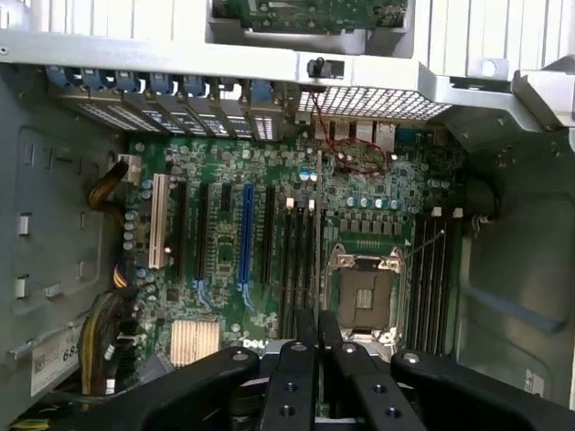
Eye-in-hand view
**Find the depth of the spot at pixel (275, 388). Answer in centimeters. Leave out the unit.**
8.4

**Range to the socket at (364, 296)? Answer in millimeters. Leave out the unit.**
345

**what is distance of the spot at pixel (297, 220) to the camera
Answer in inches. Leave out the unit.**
13.4

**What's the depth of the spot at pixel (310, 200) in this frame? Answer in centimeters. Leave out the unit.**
32.5

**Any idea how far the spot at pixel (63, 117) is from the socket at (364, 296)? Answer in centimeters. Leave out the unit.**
28.9

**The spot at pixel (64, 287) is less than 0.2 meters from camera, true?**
No.

